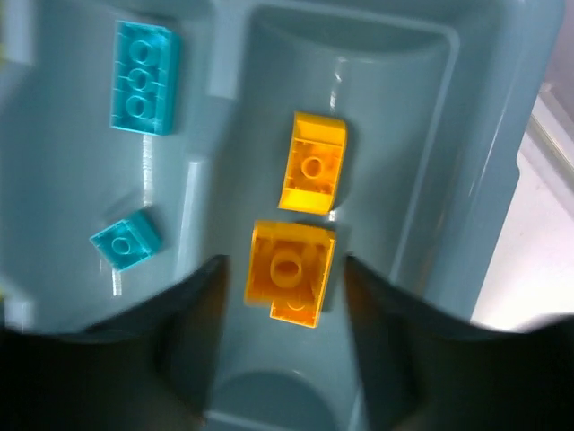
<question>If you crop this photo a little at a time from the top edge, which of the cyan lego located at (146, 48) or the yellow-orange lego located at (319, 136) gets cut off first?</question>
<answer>the cyan lego</answer>
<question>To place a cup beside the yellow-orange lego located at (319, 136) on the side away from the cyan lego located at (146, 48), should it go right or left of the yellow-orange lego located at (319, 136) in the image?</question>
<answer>right</answer>
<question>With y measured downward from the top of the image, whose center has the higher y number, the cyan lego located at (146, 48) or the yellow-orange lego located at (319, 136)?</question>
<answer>the yellow-orange lego</answer>
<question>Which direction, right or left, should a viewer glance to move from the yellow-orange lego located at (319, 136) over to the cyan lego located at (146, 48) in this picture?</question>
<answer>left</answer>
